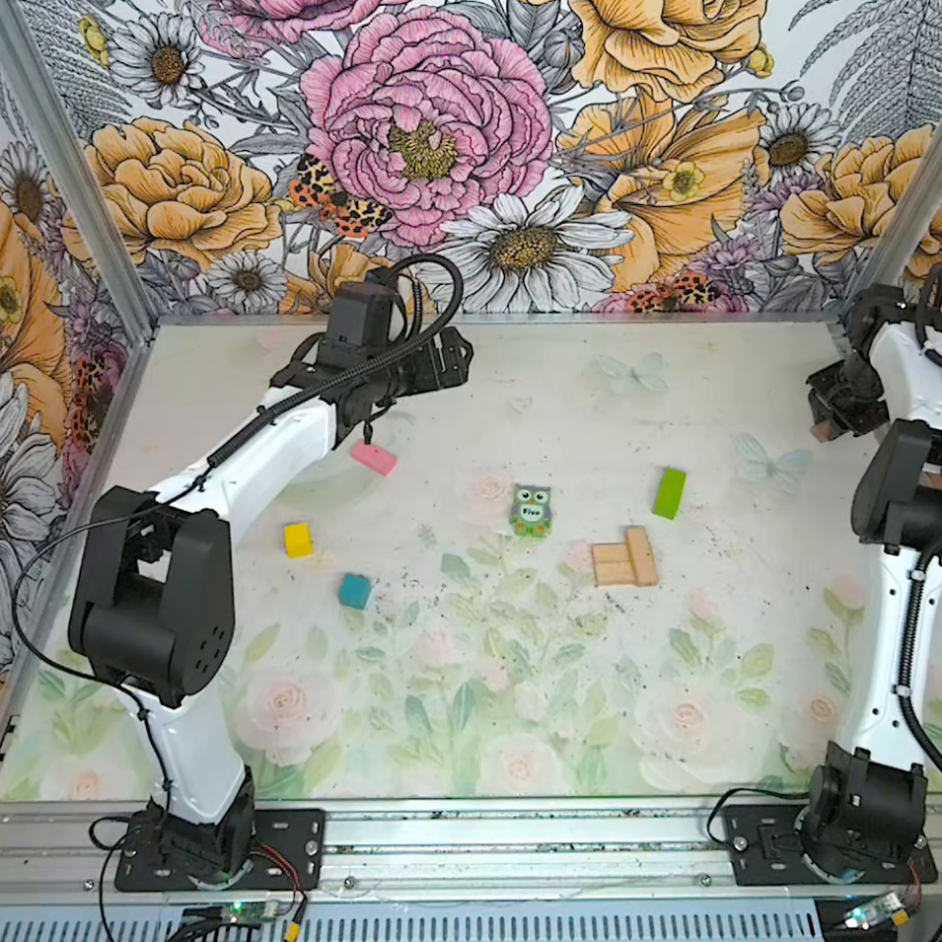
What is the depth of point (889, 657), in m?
0.686
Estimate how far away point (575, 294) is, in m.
1.248
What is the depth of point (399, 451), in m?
1.076
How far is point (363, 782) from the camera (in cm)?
79.8
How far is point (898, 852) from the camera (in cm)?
68.3
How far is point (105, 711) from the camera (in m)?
0.843
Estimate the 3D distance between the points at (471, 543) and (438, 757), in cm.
26.3
